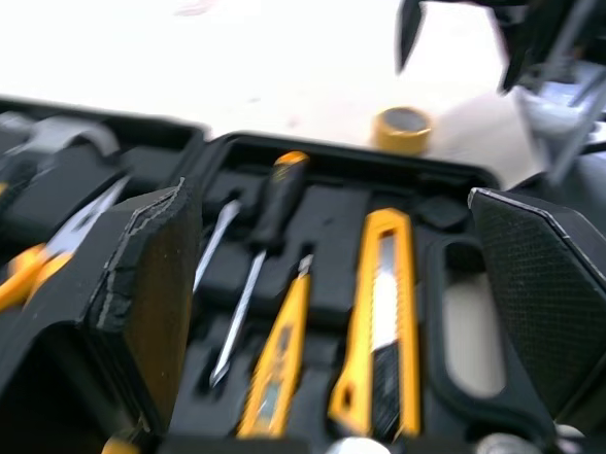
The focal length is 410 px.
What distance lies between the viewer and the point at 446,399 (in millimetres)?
157

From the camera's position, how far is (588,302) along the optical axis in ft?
0.197

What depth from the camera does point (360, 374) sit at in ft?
0.522

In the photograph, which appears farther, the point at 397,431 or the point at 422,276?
the point at 422,276

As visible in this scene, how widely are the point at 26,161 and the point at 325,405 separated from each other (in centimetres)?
23.5

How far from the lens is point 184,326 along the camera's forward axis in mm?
83

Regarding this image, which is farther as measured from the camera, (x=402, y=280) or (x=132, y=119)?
(x=132, y=119)

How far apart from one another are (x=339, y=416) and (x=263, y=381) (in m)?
0.031

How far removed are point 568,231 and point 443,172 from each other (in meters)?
0.190

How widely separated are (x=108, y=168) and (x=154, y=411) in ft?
0.724

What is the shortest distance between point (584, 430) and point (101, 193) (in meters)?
0.248

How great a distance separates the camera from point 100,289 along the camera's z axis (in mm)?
57

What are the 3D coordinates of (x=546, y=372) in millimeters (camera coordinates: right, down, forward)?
(43, 26, 71)

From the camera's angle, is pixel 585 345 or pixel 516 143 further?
pixel 516 143

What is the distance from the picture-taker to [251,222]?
22.7 centimetres

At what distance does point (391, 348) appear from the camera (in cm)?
17.0

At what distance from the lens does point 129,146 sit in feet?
0.942

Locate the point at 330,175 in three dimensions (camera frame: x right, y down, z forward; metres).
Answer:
(0.018, -0.034, 0.267)

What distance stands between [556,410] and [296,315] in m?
0.117

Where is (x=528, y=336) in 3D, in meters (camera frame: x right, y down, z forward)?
(0.043, 0.021, 0.076)

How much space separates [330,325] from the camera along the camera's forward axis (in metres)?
0.186

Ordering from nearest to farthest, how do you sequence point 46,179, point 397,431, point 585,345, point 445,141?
1. point 585,345
2. point 397,431
3. point 46,179
4. point 445,141

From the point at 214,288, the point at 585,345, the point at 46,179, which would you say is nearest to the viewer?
the point at 585,345
